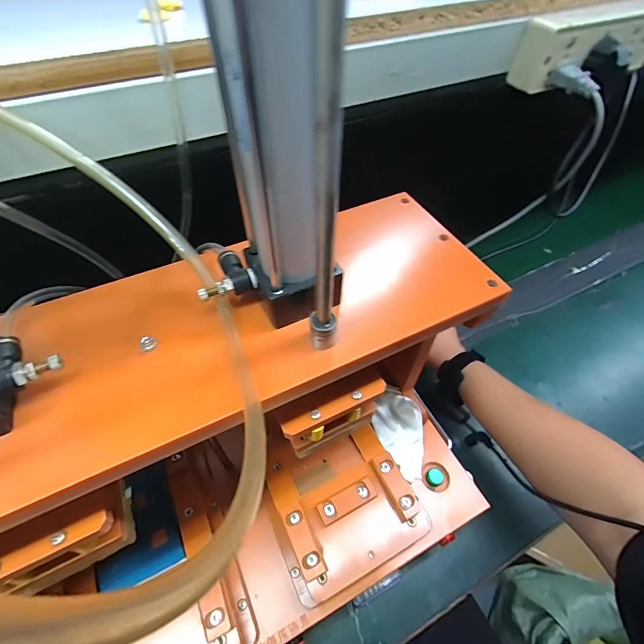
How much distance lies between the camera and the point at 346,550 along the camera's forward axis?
32.0 centimetres

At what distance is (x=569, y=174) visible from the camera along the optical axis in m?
0.369

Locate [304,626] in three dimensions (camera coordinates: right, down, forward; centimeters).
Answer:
(-1.5, 26.2, 31.7)

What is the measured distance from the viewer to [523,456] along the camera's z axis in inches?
16.86

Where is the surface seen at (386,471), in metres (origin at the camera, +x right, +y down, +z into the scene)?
(0.063, 0.145, 0.353)

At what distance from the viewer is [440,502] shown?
378 mm

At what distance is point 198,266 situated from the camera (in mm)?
217

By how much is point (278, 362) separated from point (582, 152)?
0.374 meters

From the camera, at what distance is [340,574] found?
1.020ft

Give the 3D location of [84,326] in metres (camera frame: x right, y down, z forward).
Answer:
(-0.139, 0.002, 0.212)

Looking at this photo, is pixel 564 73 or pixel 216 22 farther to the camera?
pixel 564 73

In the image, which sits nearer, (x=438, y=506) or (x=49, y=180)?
(x=438, y=506)

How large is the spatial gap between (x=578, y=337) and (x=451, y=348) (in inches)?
13.57

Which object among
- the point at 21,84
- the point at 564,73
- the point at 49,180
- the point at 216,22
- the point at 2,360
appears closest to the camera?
the point at 216,22

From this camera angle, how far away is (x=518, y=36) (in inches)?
12.47

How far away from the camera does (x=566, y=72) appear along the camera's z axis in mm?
316

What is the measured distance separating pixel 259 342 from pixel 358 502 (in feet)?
0.706

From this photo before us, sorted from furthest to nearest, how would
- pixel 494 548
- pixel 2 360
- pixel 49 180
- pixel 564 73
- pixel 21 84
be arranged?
pixel 49 180, pixel 494 548, pixel 564 73, pixel 21 84, pixel 2 360

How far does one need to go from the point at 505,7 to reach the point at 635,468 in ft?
1.398

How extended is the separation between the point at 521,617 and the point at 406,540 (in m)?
0.582

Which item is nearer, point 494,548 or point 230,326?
point 230,326

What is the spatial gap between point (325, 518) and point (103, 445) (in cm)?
22.0

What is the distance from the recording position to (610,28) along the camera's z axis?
12.19 inches
